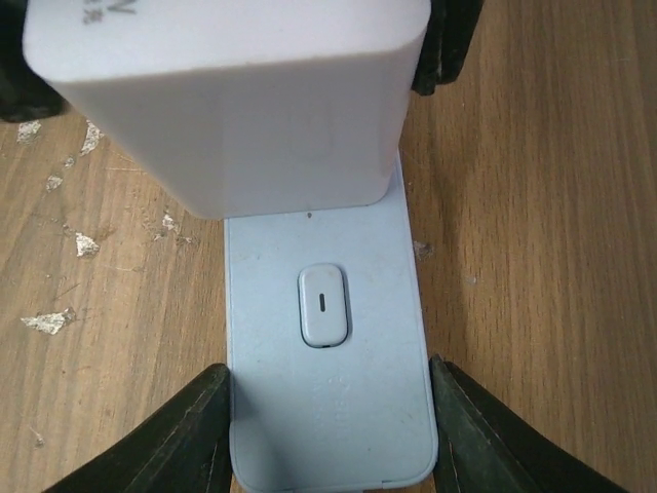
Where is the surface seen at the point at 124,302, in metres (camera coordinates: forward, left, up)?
(0.118, 0.061, -0.016)

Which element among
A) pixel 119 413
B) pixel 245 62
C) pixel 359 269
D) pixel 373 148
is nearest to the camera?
pixel 245 62

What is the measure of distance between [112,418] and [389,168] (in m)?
0.100

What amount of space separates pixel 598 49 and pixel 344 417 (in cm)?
14.9

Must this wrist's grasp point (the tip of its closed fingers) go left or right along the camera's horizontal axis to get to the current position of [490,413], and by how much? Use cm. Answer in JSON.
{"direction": "right", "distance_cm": 2.7}

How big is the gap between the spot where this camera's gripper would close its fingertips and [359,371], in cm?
1.4

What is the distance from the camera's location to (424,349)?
0.086m

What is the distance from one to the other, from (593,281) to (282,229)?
3.69 inches

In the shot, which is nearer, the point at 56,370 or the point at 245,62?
the point at 245,62

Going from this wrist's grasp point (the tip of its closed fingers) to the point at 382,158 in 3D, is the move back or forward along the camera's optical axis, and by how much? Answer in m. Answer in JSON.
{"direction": "back", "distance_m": 0.023}

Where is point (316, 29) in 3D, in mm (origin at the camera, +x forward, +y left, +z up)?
(47, 2, 26)

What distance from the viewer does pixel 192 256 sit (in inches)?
4.77

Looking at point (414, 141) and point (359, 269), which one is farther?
point (414, 141)

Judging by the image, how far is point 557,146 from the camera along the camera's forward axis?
0.129 m

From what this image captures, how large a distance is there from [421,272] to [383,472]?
0.056m

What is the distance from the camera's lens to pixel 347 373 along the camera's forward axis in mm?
85

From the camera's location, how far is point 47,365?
0.113m

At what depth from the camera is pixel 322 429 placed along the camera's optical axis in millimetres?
83

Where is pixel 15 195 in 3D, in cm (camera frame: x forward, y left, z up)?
(12.7, 10.0, 1.7)

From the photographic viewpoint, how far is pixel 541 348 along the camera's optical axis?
4.45 inches

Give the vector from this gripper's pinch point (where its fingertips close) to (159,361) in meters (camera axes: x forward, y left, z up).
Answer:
(0.018, 0.049, 0.001)

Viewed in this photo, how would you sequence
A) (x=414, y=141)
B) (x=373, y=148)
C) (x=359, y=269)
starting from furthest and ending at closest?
(x=414, y=141) → (x=359, y=269) → (x=373, y=148)

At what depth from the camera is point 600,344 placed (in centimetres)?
11.3

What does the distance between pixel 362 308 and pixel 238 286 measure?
1.11 inches

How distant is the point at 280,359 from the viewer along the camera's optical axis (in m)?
0.086

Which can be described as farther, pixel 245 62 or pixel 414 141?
pixel 414 141
